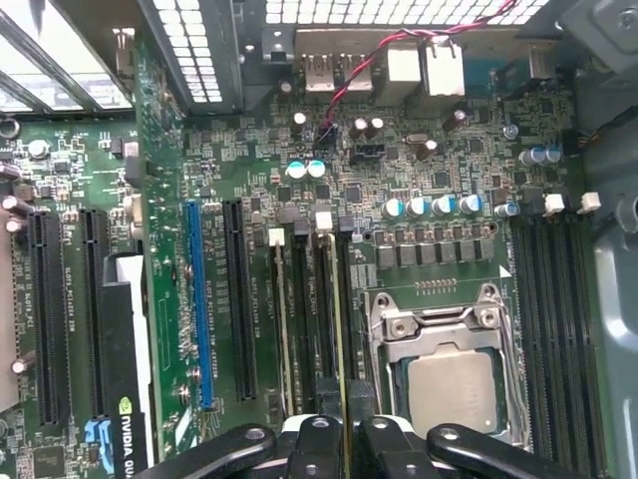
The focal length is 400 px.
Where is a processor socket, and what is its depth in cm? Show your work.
Location: (444, 369)
Endpoints: (408, 393), (496, 386)
Span in pixels = sqrt((496 - 408)**2 + (393 - 386)**2) = 88 px
Physical span ~ 4.4 cm
Distance from the camera = focal length * physical span / span in pixels = 400 * 4.4 / 88 = 20.0 cm
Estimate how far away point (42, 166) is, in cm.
17.6
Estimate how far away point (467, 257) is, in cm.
19.4
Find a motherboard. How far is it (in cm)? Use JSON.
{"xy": [249, 171], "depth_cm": 18.8}
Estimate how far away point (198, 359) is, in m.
0.169
